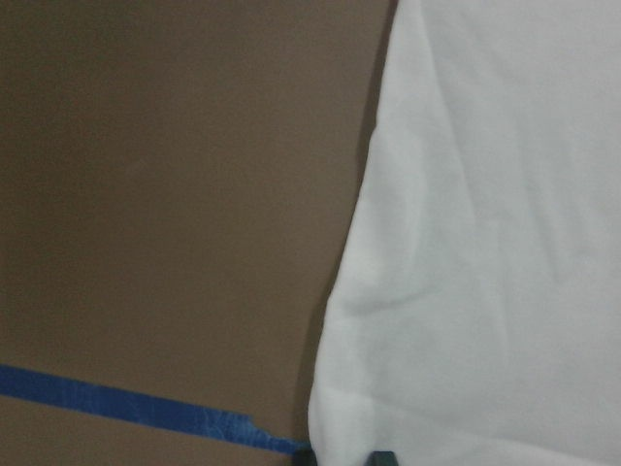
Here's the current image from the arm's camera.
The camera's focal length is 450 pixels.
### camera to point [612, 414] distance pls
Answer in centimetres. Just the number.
15

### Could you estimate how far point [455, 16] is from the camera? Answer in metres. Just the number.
0.14

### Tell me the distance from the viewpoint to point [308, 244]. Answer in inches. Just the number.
6

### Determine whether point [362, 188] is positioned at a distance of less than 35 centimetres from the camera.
Yes

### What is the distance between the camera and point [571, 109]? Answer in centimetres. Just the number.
15

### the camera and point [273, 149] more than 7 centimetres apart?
Yes

